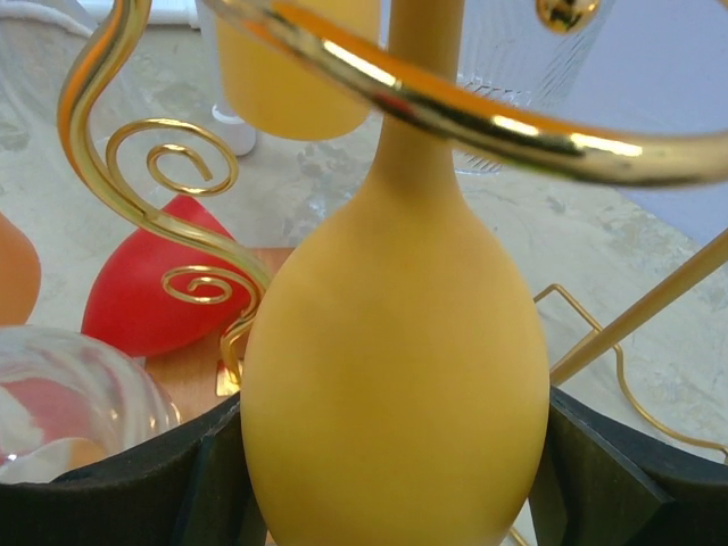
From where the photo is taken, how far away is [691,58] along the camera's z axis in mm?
389

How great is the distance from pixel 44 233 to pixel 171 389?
18.1cm

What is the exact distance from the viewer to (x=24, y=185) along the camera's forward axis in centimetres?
43.2

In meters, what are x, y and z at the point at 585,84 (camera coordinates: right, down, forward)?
(0.215, -0.183, 0.462)

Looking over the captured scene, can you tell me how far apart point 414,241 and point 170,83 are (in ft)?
1.68

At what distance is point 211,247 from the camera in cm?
21.2

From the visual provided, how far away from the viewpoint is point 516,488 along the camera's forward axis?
0.09 m

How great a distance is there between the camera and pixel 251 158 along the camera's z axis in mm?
473

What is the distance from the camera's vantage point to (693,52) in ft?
1.27

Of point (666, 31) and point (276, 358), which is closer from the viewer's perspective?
point (276, 358)

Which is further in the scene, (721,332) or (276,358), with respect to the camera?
(721,332)

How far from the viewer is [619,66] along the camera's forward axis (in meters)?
0.43

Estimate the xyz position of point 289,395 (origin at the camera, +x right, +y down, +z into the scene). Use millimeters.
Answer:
(-12, 21, 85)

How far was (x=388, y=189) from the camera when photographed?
0.269 ft

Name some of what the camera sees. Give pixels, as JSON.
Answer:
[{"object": "yellow wine glass", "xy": [395, 377]}]

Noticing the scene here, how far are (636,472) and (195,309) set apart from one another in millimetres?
284

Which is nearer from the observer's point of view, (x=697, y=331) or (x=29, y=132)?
(x=697, y=331)
